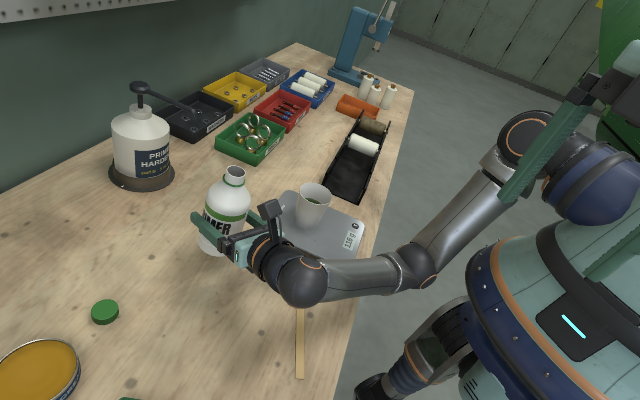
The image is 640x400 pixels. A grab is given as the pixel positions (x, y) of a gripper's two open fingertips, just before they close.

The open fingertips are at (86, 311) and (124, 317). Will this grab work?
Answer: Yes

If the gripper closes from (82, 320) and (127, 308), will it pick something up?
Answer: Yes

